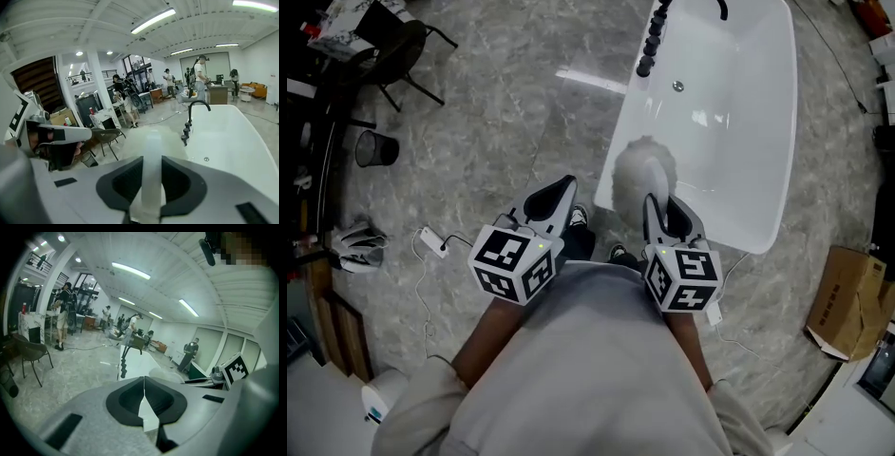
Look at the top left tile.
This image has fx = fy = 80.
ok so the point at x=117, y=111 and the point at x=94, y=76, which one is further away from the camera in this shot the point at x=117, y=111
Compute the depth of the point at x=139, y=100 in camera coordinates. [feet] 7.4 ft
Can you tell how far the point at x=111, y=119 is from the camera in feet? 6.5 ft
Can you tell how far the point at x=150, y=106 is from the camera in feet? 13.6 ft
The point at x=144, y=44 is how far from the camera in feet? 9.6 ft
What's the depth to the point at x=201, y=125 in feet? 3.6 ft
